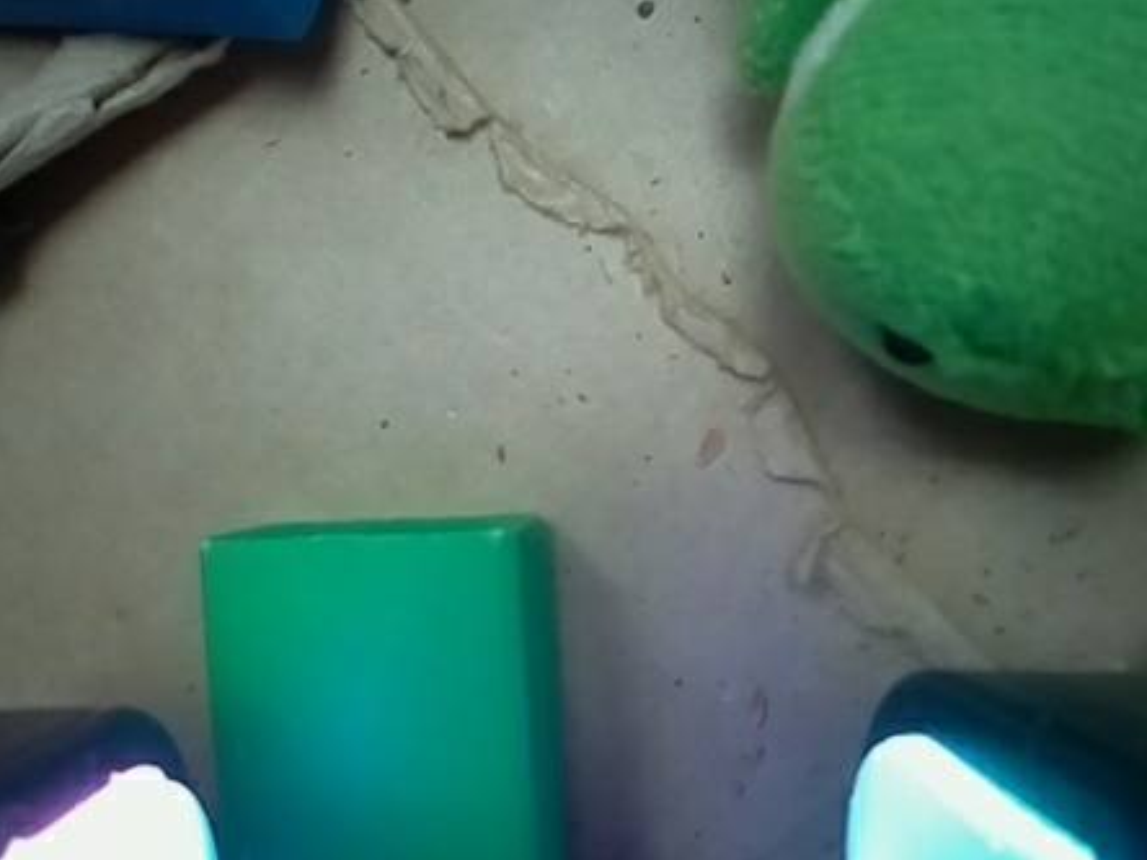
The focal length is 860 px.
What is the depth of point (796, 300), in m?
0.083
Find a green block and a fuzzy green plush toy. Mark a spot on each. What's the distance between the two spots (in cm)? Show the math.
Green block: pixel (383, 654), depth ≈ 7.5 cm
Fuzzy green plush toy: pixel (1055, 153), depth ≈ 4.7 cm
Difference across the image ≈ 5.4 cm
Depth difference = 7.5 - 4.7 = 2.8 cm
Distance = √(difference across the image² + depth difference²) = √(5.4² + 2.8²) = 6.1 cm
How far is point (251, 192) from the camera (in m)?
0.091
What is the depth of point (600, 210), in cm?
8.5
